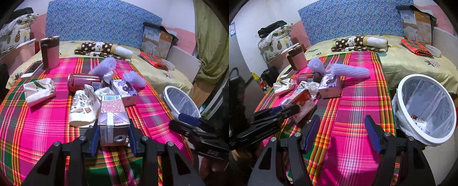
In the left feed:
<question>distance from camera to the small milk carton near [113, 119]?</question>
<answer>4.0 inches</answer>
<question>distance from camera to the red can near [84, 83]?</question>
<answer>7.7 inches</answer>
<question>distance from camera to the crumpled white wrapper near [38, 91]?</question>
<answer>6.0 inches</answer>
